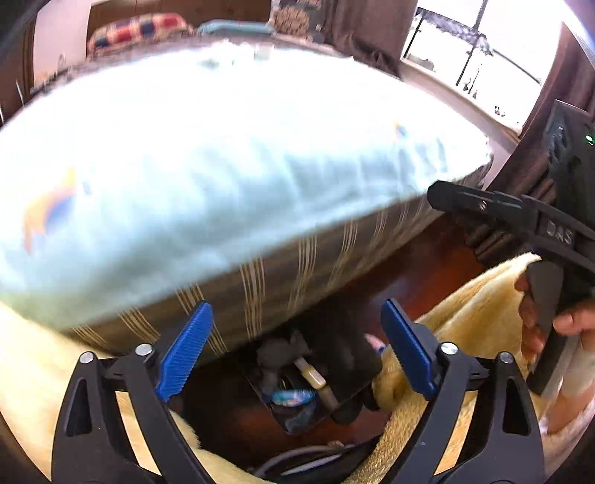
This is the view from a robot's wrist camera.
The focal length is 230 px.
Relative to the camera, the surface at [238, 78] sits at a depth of 21 centimeters.
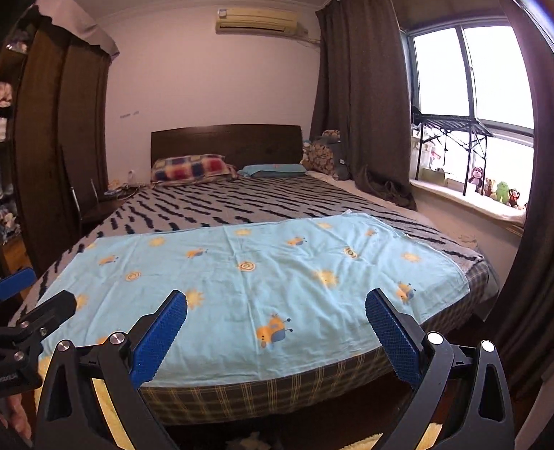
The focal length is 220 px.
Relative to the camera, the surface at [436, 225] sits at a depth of 104 centimeters.
